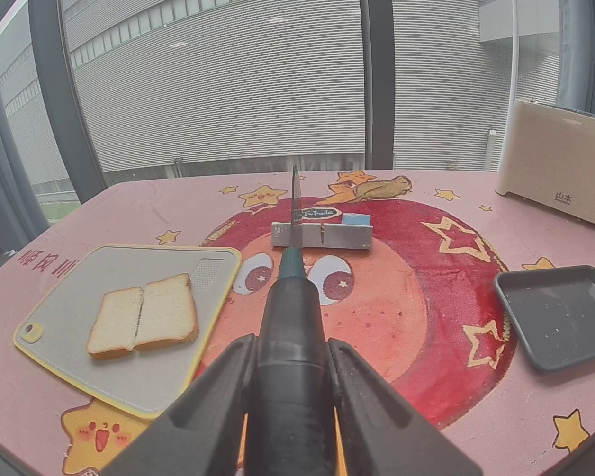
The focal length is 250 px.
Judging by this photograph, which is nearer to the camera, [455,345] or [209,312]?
[455,345]

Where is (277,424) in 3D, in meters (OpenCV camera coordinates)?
(-0.005, 0.051, 0.059)

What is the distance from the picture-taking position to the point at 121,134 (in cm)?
99.7

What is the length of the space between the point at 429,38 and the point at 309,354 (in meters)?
0.92

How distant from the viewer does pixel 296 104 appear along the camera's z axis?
0.81 meters

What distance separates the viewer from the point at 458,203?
1.106ft

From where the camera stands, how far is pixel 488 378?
140 mm

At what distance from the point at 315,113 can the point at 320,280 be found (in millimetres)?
750

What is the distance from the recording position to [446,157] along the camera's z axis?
788 mm

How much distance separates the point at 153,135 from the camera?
97.5cm

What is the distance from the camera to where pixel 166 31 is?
686mm

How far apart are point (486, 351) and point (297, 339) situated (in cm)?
17.9

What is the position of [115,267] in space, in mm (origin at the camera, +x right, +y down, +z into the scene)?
(-241, 44, 283)

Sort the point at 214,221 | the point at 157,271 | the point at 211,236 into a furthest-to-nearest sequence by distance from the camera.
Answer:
the point at 214,221 > the point at 211,236 > the point at 157,271

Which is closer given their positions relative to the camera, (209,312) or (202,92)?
(209,312)

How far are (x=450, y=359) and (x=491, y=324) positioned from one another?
0.06 meters

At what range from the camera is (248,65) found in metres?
0.75

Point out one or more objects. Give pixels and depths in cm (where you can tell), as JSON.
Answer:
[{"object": "dark rectangular plate", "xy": [566, 316]}, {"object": "knife", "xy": [293, 267], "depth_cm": 9.9}, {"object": "bread", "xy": [146, 316], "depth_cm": 20.1}]
